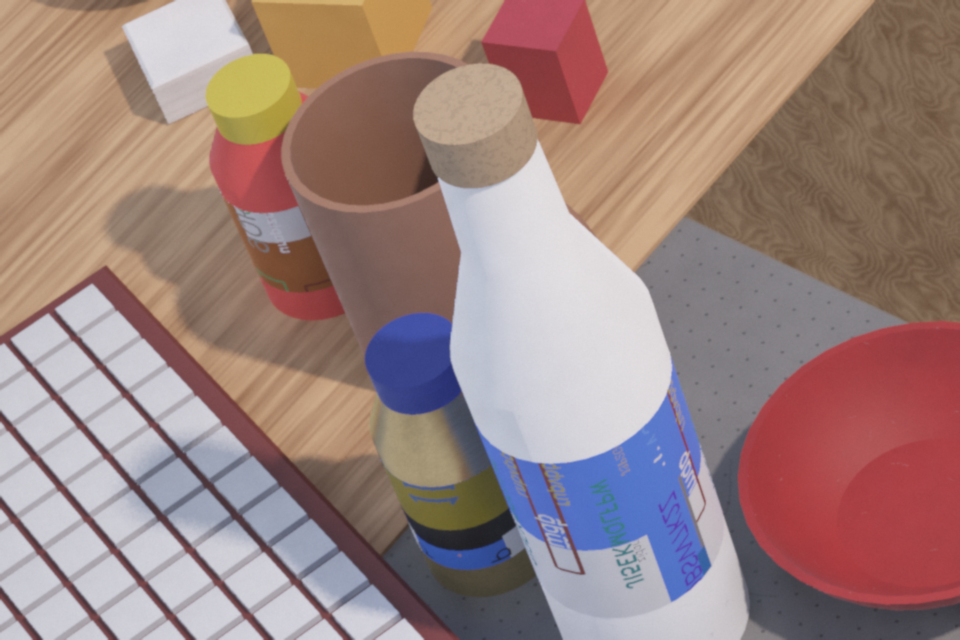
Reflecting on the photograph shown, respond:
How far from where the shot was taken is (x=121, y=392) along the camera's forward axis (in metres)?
1.155

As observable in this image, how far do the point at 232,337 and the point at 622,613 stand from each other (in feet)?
0.770

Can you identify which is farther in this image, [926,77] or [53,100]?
[926,77]

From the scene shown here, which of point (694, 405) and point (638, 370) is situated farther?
point (694, 405)

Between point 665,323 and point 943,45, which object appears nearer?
point 665,323

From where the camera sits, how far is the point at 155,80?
1.248 meters

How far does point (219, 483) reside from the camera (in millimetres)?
1111

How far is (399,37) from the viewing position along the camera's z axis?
124.2cm

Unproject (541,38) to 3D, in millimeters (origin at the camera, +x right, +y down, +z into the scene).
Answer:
(22, -100, 1184)

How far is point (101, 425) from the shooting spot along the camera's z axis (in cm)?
114.3

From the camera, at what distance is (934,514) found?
104.4 centimetres

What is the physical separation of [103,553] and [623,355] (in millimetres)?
247

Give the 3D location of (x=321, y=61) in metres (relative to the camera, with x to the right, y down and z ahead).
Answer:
(-0.059, -0.096, 1.241)

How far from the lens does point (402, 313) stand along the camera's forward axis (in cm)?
109.7

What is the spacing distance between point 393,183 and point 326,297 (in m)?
0.050

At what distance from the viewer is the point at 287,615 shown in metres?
1.065

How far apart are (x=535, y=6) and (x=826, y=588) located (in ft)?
0.940
